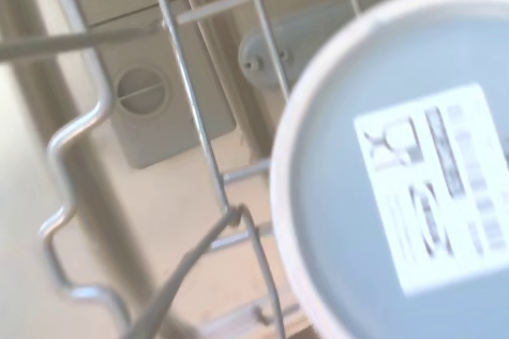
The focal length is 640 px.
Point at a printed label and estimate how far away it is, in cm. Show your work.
Pixel: (453, 223)
Edge pixels: (419, 98), (470, 276)
Span in pixels = √((470 - 419)² + (276 - 98)²) = 185 px
Physical span ≈ 3.5 cm
Depth = focal length · physical span / span in pixels = 640 · 3.5 / 185 = 12.1 cm
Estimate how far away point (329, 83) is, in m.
0.126
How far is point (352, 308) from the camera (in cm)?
12.0
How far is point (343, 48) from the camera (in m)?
0.123
